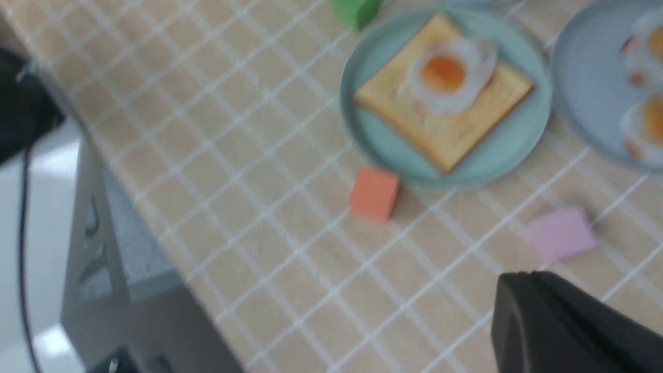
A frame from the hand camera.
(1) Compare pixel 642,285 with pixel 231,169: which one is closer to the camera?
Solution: pixel 642,285
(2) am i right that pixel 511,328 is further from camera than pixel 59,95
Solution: no
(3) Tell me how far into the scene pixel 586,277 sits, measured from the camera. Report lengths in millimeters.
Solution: 385 mm
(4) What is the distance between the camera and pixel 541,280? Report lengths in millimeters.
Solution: 101 mm
